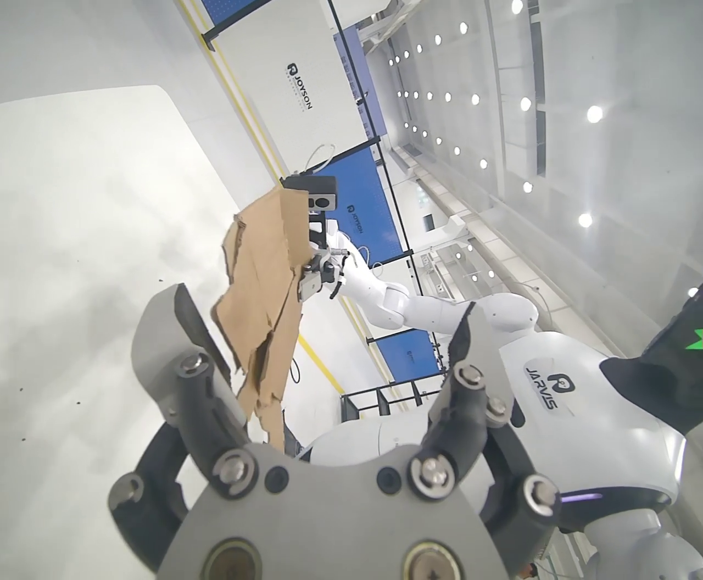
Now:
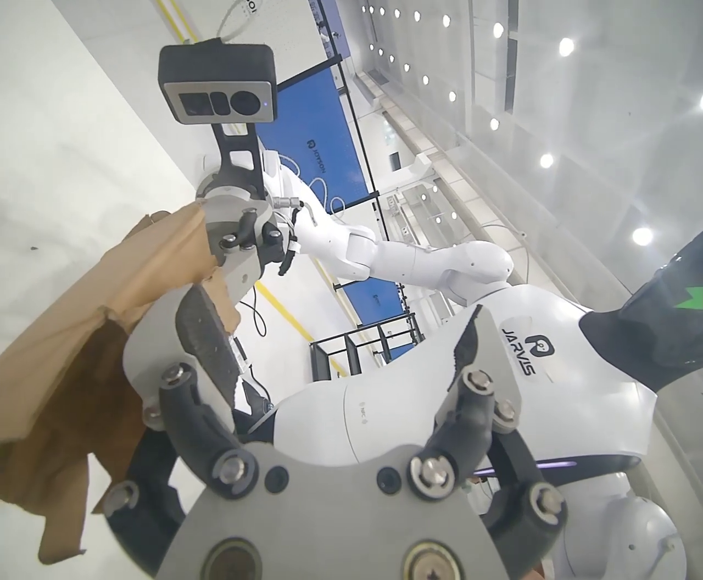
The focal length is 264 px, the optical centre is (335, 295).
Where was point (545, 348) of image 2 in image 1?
[566, 385]
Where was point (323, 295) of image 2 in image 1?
[356, 348]
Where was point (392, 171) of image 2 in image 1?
[426, 231]
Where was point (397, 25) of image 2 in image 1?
[429, 105]
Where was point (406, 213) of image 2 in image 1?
[440, 271]
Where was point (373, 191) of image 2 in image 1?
[407, 249]
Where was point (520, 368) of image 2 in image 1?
[543, 402]
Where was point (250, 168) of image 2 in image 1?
[319, 231]
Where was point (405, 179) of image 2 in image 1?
[439, 238]
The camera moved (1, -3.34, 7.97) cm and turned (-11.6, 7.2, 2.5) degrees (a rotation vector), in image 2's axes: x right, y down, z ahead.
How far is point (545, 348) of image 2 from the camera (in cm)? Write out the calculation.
Same point in image 1: (566, 385)
Lens distortion: too large to triangulate
Estimated depth ≈ 33.7 cm
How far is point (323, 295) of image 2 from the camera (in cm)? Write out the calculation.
Same point in image 1: (356, 348)
Lens distortion: small
Corrected for the turn = (356, 348) rotated by (11.6, -7.2, -2.5) degrees = (324, 294)
Parallax in x = 324 − 323 = 1 px, too small to triangulate
Estimated depth ≈ 376.6 cm
